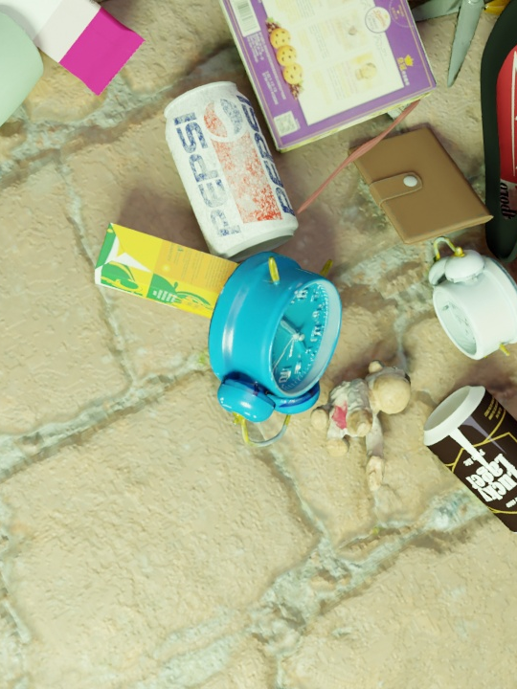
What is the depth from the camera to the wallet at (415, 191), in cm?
78.1
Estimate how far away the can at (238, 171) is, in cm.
74.0
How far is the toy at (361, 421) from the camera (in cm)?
75.2
